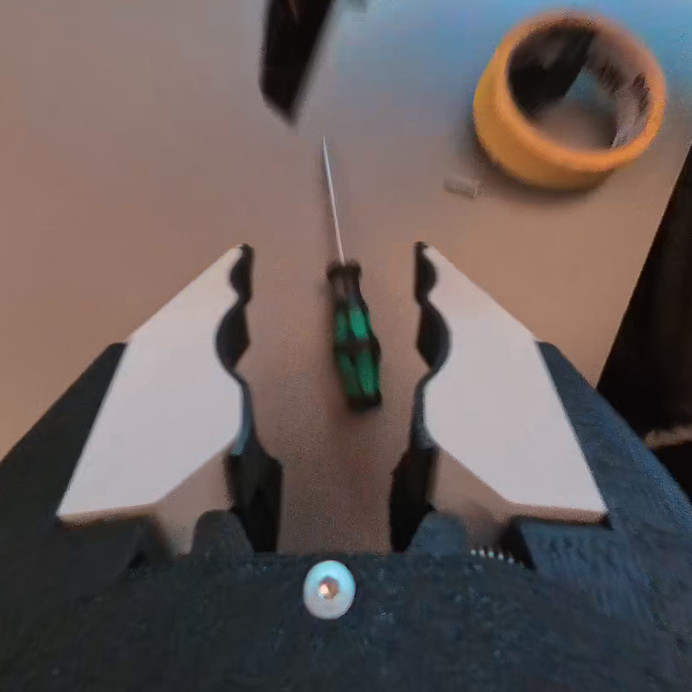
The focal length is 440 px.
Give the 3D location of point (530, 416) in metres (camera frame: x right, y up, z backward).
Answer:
(0.032, -0.011, -0.079)

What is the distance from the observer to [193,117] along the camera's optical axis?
230 millimetres

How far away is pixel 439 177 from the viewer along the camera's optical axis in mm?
232

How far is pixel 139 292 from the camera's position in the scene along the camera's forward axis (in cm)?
20.9

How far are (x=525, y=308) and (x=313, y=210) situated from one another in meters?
0.12

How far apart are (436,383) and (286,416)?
0.421 ft

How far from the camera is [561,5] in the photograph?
0.866 feet

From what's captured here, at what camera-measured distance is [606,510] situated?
0.217 ft

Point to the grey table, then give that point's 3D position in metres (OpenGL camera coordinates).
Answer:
(45, 105), at (-0.170, 0.138, -0.226)

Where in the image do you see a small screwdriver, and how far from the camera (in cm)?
(354, 341), 19.2 cm

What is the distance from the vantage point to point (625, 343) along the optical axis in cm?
23.0

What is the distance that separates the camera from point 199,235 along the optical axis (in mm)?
217

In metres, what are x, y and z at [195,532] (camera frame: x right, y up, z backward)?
(-0.022, -0.026, -0.067)

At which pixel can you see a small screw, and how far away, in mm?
(459,185), 230 mm

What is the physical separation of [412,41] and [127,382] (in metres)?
0.27

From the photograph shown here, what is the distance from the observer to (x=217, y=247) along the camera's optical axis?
0.709 ft

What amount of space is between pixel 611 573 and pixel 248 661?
45 mm
